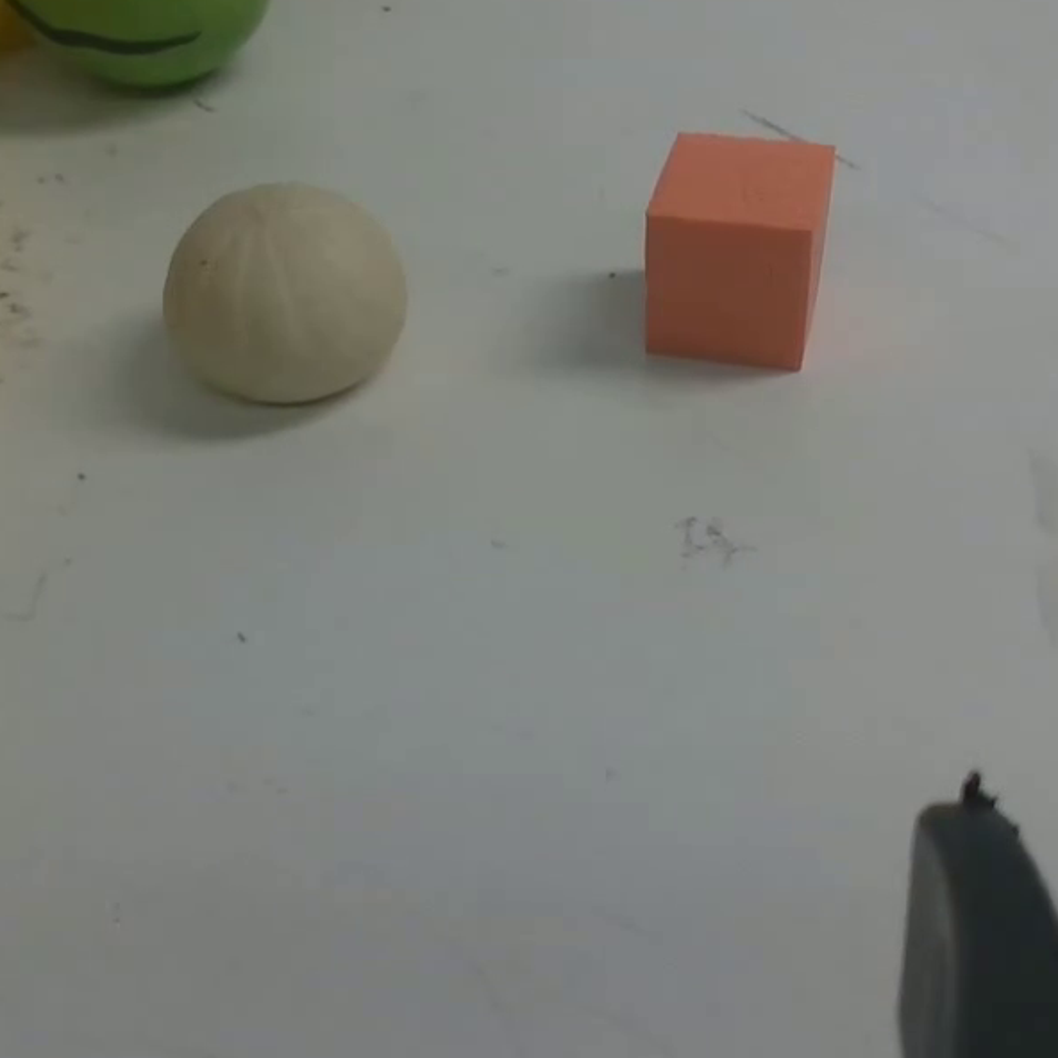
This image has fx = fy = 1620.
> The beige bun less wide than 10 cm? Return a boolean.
True
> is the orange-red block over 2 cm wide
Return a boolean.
True
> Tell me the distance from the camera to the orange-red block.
Around 33.1 cm
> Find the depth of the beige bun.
Around 32.6 cm
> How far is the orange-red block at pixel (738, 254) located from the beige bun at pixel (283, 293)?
Around 9.3 cm
